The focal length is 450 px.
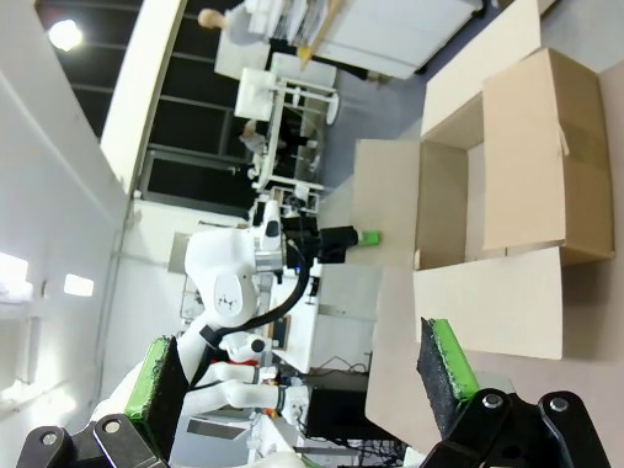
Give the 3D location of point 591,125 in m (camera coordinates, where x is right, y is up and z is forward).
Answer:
(0.358, 0.137, 0.482)

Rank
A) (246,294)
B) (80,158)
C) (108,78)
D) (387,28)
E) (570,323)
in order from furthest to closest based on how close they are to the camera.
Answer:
1. (108,78)
2. (80,158)
3. (387,28)
4. (246,294)
5. (570,323)

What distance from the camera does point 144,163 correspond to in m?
5.313

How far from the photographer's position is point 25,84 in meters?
2.284

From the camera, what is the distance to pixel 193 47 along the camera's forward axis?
17.875ft

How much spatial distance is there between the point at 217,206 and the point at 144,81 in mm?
1851

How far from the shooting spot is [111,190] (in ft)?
15.116

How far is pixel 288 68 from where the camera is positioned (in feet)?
13.950

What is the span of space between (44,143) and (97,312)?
2.575 m

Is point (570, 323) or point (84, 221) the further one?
point (84, 221)

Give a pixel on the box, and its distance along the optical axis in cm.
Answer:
(527,164), 50.4 cm

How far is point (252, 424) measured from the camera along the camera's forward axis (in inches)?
102.89

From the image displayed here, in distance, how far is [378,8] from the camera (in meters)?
2.021

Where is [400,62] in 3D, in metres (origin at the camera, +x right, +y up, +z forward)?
(0.552, 1.050, 2.573)

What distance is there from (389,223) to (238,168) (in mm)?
4948

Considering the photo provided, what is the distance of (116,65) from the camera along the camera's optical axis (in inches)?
197.89

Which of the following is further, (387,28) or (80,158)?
(80,158)

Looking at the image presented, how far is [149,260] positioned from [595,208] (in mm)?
5355
